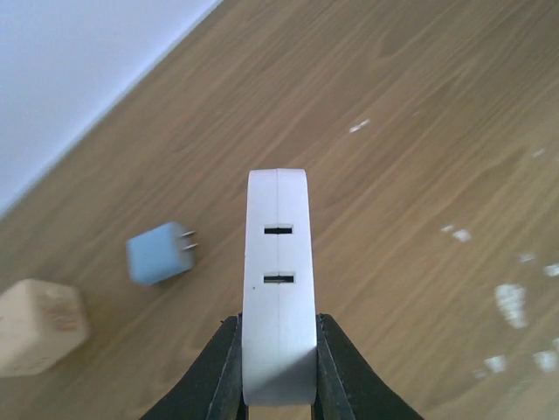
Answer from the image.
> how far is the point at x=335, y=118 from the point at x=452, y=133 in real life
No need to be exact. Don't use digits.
ten centimetres
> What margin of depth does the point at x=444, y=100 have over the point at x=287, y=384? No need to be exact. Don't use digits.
twenty-one centimetres
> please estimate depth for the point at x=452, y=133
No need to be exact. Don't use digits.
twenty-seven centimetres
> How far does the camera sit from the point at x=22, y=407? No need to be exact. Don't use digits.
thirty centimetres
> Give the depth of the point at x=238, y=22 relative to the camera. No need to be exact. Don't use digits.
forty centimetres
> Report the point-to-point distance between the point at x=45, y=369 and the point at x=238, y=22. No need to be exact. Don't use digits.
forty-one centimetres
